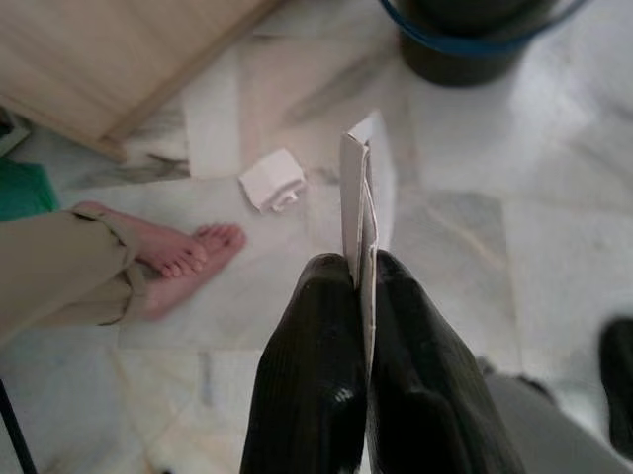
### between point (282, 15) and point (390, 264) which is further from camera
Point (282, 15)

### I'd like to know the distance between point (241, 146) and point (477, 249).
45.5 cm

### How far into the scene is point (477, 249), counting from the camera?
63.2 cm

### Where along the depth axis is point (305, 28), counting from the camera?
79.3 cm

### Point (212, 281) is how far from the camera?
72.5 cm

